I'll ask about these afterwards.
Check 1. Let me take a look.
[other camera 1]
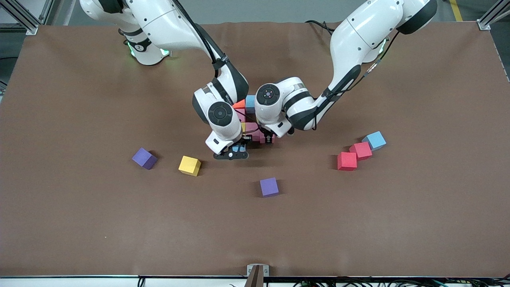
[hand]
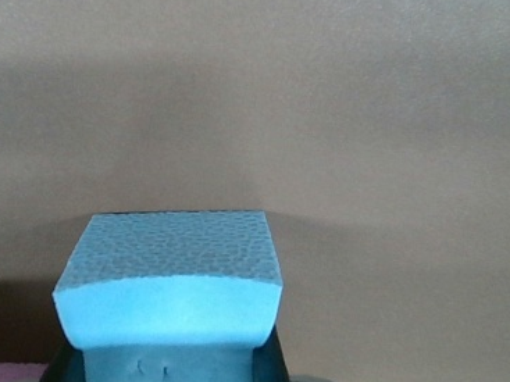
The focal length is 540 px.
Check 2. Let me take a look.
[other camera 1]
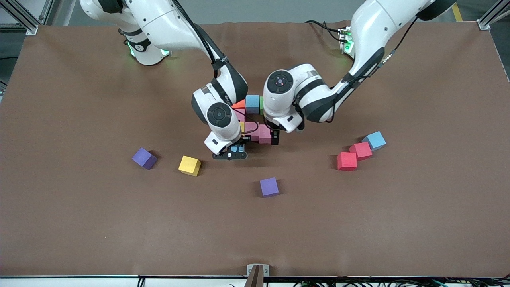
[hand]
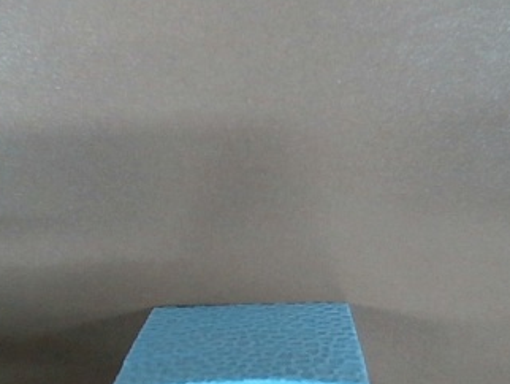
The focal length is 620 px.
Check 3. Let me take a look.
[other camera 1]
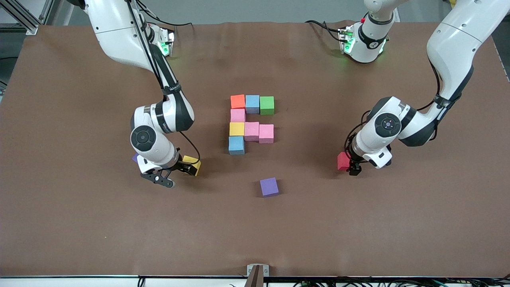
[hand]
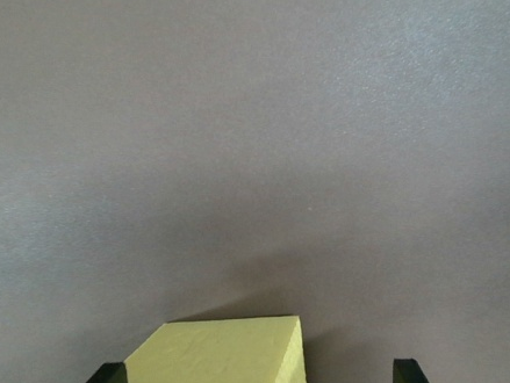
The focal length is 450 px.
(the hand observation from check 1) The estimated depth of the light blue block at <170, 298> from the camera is 5.3 inches.
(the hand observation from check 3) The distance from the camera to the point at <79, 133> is 7.8 inches.
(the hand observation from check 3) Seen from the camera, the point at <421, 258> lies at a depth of 7.5 inches.
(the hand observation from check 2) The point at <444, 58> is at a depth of 6.8 inches.
